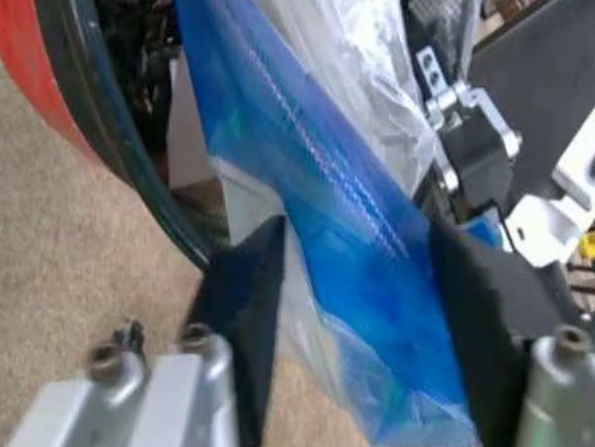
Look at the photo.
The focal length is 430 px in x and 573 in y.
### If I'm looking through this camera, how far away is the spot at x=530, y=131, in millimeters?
Roughly 648 mm.

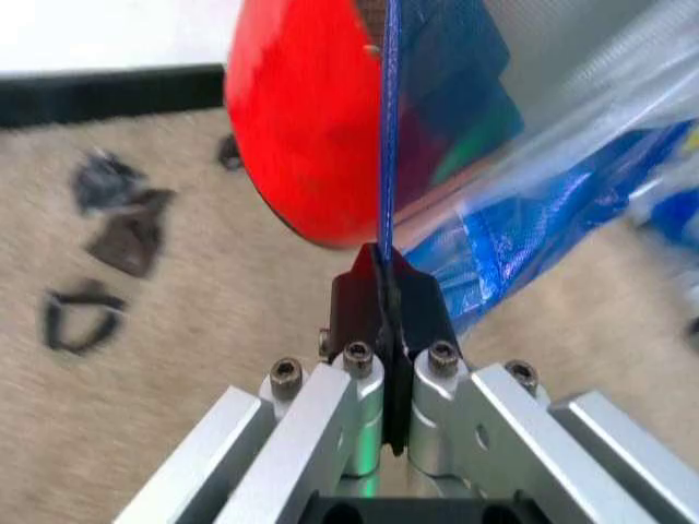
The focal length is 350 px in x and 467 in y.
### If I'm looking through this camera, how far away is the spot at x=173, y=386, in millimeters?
Roughly 343 mm.

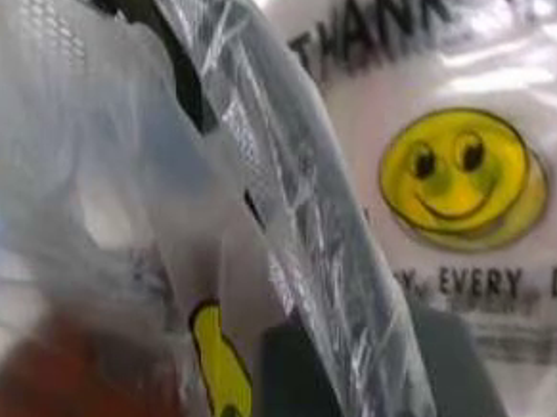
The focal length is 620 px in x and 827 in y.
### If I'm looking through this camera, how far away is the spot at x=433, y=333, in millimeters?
Roughly 117 mm.

